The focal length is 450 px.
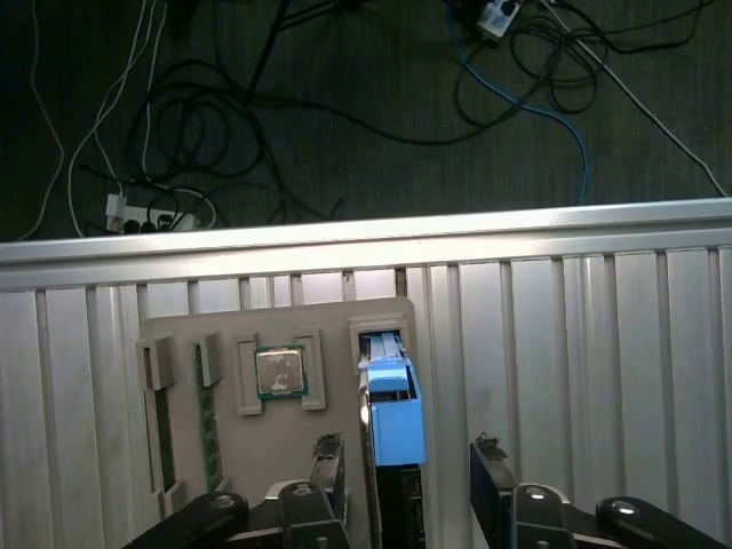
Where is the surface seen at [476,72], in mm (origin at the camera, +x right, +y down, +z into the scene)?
(286, -536, 1162)

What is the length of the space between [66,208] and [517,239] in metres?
1.260

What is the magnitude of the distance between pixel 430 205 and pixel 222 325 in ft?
2.963

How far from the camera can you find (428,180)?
45.93 inches

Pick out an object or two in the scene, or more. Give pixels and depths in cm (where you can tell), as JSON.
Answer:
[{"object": "disk", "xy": [396, 414], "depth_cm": 18.5}, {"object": "grey holder", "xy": [342, 324]}, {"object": "square processor chip", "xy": [280, 372], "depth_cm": 32.5}]

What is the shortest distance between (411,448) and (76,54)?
1.444 metres

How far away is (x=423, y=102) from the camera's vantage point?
1.164 m

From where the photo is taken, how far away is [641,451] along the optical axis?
34.3 cm

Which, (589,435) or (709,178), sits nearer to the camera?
(589,435)

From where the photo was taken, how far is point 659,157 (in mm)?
1162

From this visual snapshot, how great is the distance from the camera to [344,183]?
1.169 m

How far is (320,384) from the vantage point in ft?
1.072

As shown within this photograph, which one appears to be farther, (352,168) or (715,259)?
(352,168)

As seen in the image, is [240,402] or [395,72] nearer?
[240,402]

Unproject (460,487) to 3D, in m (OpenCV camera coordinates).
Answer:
(0.072, 0.159, 0.344)

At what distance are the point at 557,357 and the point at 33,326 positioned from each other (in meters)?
0.402

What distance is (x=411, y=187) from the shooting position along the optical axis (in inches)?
45.94

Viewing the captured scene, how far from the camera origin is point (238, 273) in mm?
344
